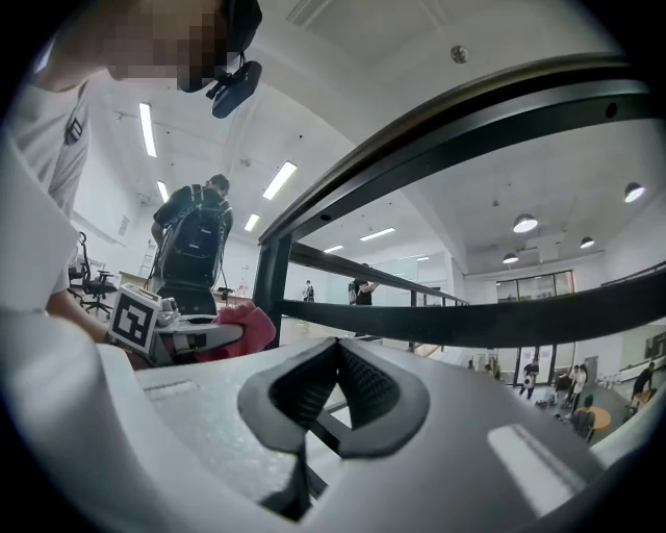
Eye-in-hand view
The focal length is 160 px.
Find the depth of pixel (359, 166).
Options: 41.6 centimeters | 9.5 centimeters | 19.9 centimeters | 4.6 centimeters

19.9 centimeters

How far is pixel (384, 333) from where the picture was taken?
Options: 14.8 centimeters | 28.6 centimeters

14.8 centimeters

Would you say pixel (270, 155) or pixel (384, 154) is farther from the camera?
Options: pixel (270, 155) | pixel (384, 154)

pixel (270, 155)

Please tell me the depth of pixel (259, 158) as seen from the camera.
Options: 448.0 centimeters | 279.0 centimeters

279.0 centimeters

Farther one, pixel (382, 152) or pixel (337, 134)?
Options: pixel (382, 152) | pixel (337, 134)

pixel (337, 134)

